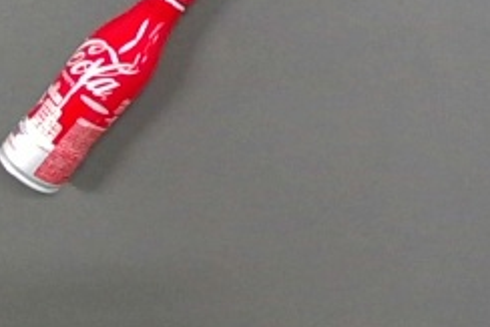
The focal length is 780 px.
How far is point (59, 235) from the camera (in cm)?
60.5
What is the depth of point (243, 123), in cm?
59.4
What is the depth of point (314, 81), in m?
0.589
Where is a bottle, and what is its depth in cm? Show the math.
Pixel: (109, 71)
Endpoints: (75, 54), (131, 100)
Apparent span = √((131 − 75)² + (100 − 54)²) = 72 px
Actual span ≈ 5.0 cm
Depth = focal length × actual span ÷ apparent span = 780 × 5.0 ÷ 72 = 54.2 cm
